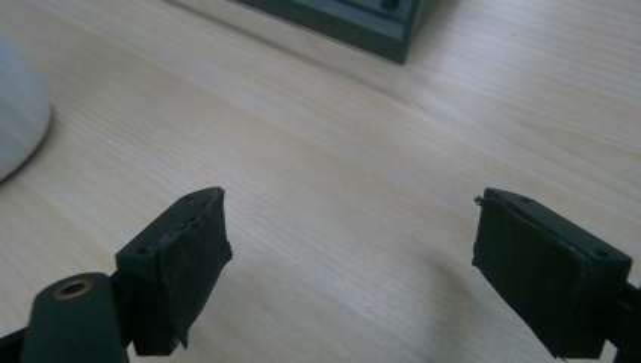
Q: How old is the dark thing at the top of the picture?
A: Can't tell from the photo
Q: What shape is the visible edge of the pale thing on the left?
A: Its visible edge is smoothly curved.
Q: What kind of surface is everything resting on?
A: A light surface with wood grain
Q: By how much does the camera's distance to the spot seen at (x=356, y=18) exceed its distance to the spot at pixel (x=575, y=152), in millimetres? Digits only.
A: 26
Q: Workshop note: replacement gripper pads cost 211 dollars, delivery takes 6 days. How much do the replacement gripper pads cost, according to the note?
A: 211 dollars
